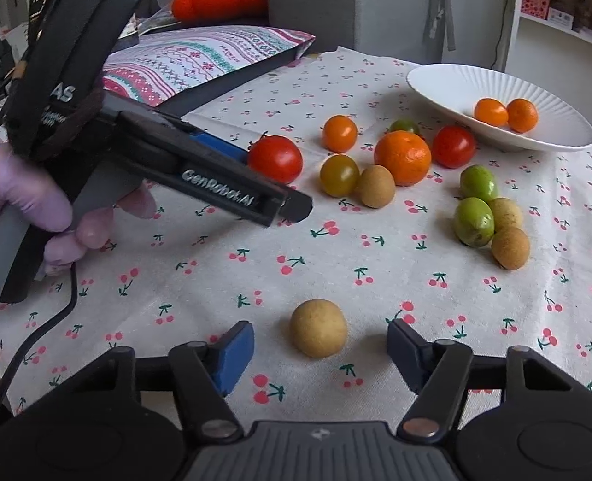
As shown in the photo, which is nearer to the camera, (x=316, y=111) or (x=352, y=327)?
(x=352, y=327)

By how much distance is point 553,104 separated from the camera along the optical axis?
29.5 cm

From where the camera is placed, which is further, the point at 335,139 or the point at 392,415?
the point at 335,139

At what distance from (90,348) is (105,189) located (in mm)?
86

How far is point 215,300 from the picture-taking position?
0.179m

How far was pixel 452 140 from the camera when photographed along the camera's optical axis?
0.809ft

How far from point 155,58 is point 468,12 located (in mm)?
1146

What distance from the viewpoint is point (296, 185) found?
250mm

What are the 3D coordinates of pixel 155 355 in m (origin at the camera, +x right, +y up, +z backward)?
(-0.071, -0.057, -0.156)

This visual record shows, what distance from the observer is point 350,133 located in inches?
10.68

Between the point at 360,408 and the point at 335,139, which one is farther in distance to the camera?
the point at 335,139

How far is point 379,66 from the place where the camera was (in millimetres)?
455

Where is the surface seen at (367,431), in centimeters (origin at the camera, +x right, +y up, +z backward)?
(1.2, -3.3, -5.2)

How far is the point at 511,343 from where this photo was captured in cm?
14.3

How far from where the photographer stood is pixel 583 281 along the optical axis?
166 mm

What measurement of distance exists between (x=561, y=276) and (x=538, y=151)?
0.174 m

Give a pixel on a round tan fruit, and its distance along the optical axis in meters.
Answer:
(319, 328), 0.143 meters
